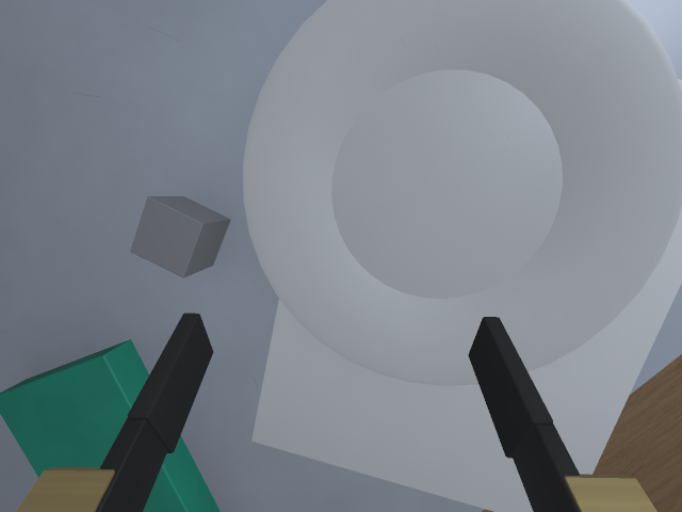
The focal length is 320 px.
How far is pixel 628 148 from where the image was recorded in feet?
0.469

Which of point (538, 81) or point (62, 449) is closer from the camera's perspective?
point (538, 81)

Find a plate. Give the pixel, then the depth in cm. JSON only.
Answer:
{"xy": [464, 176], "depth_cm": 16.1}

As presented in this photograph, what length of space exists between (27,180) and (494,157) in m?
0.268

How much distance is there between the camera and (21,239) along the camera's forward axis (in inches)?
7.92

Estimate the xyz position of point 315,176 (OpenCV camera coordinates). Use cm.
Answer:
(-1.3, -4.1, 16.6)

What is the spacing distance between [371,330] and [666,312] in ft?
0.501

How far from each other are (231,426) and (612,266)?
0.766ft

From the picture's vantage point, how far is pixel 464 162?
16.0 cm

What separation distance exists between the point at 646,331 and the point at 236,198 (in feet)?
0.761

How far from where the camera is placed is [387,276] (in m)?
0.175

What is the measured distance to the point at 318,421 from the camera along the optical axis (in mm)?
201

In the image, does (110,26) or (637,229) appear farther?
(110,26)

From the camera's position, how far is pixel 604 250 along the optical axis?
152 mm

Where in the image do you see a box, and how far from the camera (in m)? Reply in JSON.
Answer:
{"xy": [91, 421], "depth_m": 0.194}

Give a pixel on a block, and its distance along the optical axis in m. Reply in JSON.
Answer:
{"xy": [179, 235], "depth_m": 0.156}

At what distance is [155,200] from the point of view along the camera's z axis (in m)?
0.155

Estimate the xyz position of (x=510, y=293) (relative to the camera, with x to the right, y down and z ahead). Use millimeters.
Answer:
(88, 20, 166)

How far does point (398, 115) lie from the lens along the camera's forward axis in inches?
6.26

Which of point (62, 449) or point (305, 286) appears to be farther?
point (62, 449)
